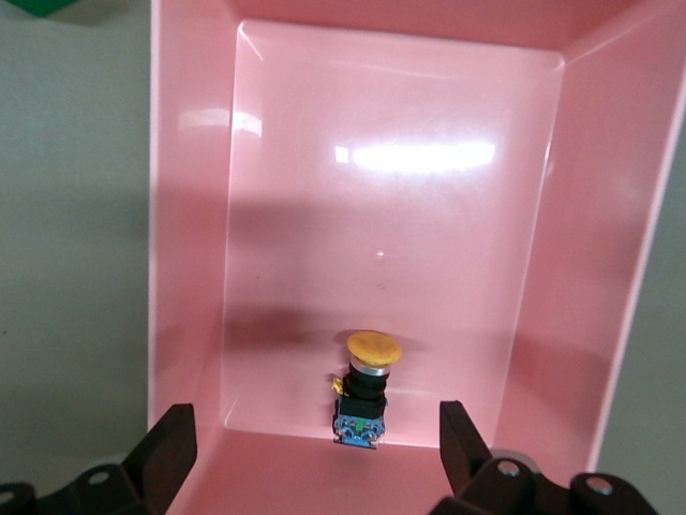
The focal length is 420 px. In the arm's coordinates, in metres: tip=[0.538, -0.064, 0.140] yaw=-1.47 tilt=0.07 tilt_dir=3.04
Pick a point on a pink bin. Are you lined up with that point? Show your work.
Pink bin: pixel (434, 174)
Spot straight below the gripper: (331, 305)
Offset right in the picture ~ 0.073 m
Offset up in the picture ~ 0.093 m
Picture right, in the arm's axes = (cos(yaw), sin(yaw)) = (cos(-1.47), sin(-1.47)) = (0.101, -0.995)
Picture up, in the arm's axes = (-sin(yaw), cos(yaw)) = (0.995, 0.101)
Move = offset right * picture right + offset up * picture up = 0.073 * (0.101, -0.995) + 0.093 * (0.995, 0.101) = (0.100, -0.063) m
Target = tip + move = (0.538, -0.064) + (0.100, -0.063) = (0.638, -0.127) m
Length of the move = sqrt(0.100**2 + (-0.063)**2) = 0.118 m
Lined up (within 0.02 m)? 0.118 >= 0.02, so no
